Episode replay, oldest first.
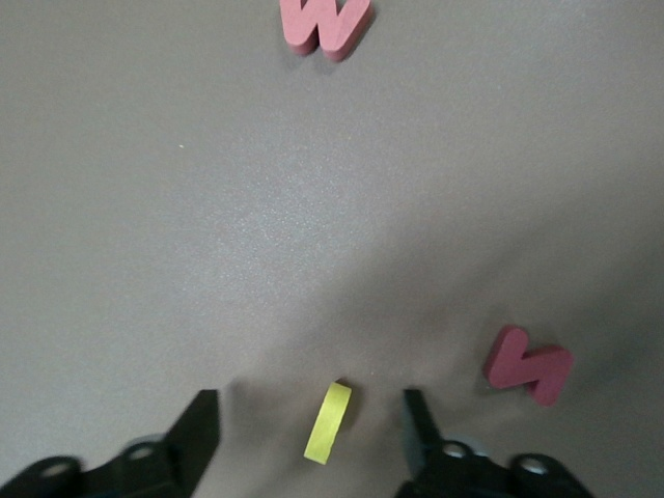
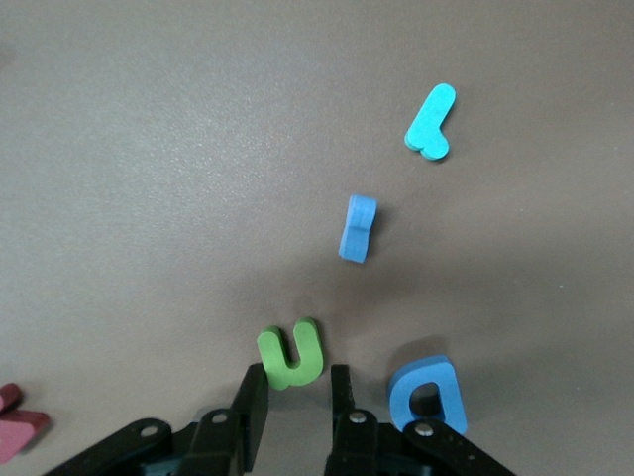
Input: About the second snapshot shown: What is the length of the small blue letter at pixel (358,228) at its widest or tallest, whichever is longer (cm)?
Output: 2.3
